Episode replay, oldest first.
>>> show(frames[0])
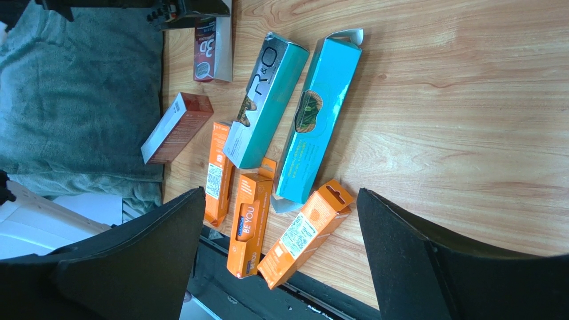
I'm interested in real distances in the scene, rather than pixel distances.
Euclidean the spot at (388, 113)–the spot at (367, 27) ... 102 millimetres.
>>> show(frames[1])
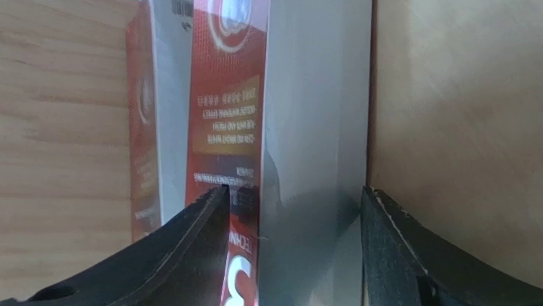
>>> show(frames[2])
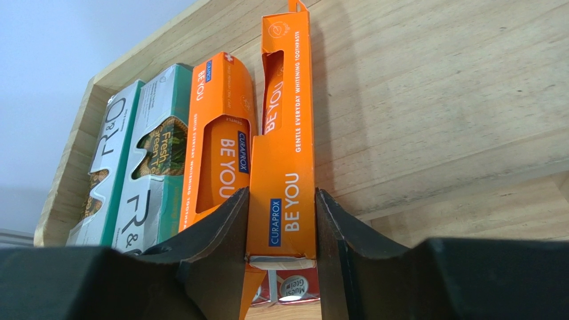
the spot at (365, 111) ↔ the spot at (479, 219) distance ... 225 millimetres.
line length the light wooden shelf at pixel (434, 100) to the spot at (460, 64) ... 25 millimetres.
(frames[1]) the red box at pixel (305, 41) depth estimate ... 138 millimetres.
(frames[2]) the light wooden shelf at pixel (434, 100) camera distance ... 156 millimetres.
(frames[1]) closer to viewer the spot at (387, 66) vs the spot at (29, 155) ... The spot at (387, 66).
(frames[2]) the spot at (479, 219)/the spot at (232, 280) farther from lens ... The spot at (479, 219).
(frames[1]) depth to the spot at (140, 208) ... 243 millimetres.
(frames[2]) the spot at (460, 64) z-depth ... 157 millimetres.
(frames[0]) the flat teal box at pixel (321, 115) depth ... 315 millimetres.
